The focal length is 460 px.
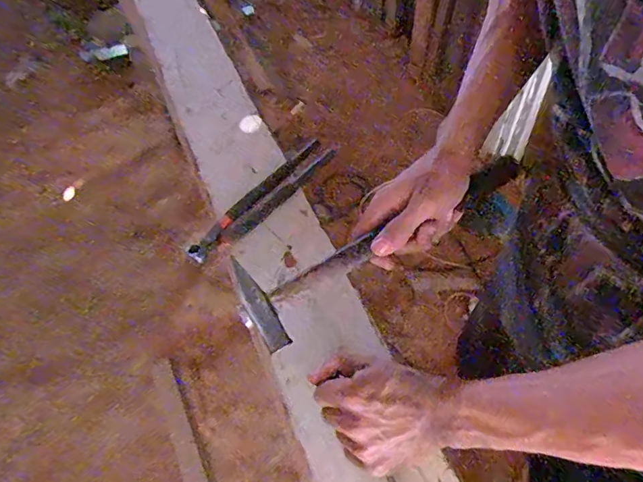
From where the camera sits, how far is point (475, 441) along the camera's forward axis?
0.350m

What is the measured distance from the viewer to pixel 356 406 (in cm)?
37.0

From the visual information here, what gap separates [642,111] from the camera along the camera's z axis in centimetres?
22.7

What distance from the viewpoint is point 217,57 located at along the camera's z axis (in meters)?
0.691

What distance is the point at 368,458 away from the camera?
0.368 m

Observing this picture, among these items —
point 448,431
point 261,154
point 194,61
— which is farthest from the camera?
point 261,154

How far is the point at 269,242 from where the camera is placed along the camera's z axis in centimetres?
56.9

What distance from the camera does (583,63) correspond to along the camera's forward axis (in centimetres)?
24.5

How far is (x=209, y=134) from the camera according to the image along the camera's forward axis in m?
0.683

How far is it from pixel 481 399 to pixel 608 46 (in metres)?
0.252

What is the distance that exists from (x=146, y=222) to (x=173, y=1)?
282 millimetres

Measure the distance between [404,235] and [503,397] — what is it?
6.13 inches

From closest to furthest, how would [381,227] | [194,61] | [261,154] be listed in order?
[381,227] → [194,61] → [261,154]

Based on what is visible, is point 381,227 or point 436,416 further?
point 381,227

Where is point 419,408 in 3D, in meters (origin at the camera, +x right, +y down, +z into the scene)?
(0.080, 0.137, 0.373)

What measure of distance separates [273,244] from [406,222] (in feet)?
0.681

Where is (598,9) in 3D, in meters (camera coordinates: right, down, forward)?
(0.140, -0.118, 0.224)

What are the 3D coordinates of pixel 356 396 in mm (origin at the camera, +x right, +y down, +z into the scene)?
(29, 127, 376)

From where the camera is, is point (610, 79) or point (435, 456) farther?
point (435, 456)

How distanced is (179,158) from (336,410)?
42.3 cm

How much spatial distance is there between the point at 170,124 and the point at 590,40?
0.522 metres

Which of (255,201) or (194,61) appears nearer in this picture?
(255,201)

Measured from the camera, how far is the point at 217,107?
690 millimetres
